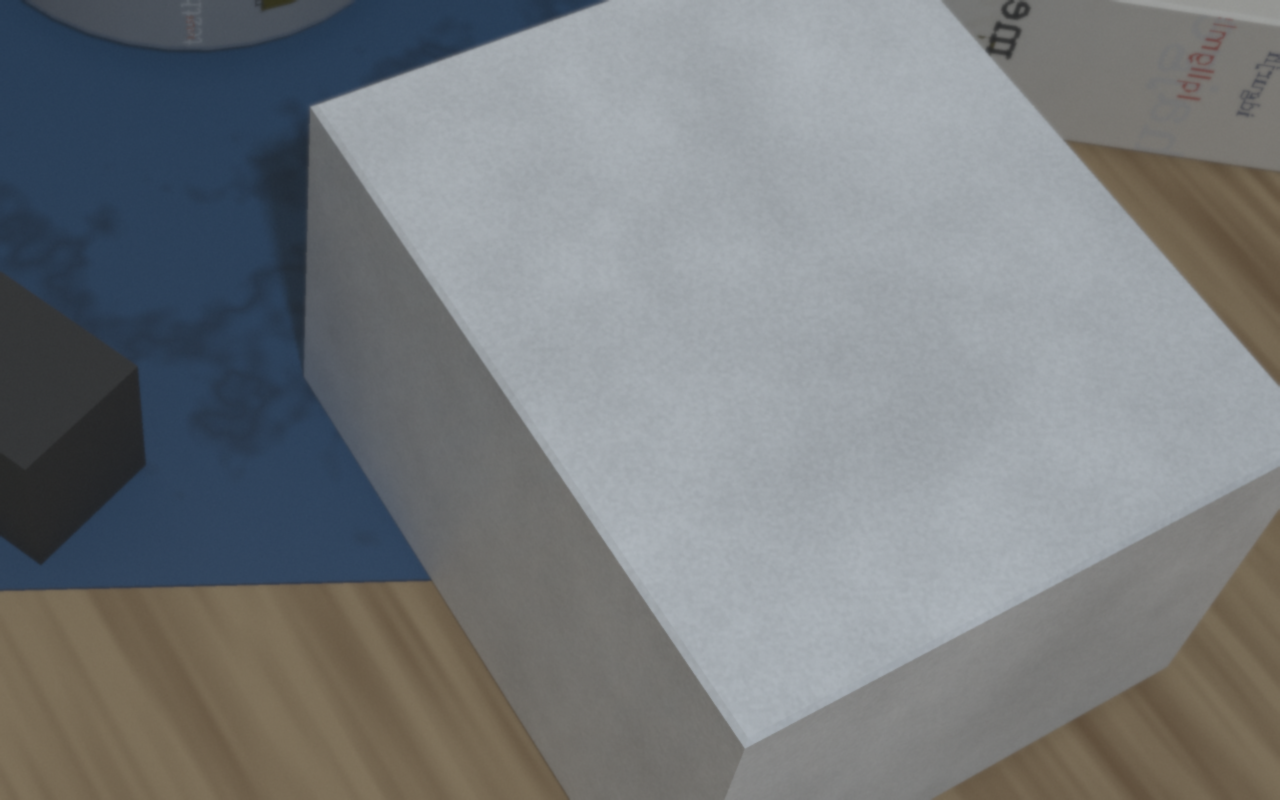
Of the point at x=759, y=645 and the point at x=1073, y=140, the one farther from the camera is the point at x=1073, y=140.
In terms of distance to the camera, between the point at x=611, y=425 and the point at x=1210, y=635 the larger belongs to the point at x=1210, y=635.
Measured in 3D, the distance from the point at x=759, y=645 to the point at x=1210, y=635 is 4.8 inches.
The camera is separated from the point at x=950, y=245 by 12.5 inches.
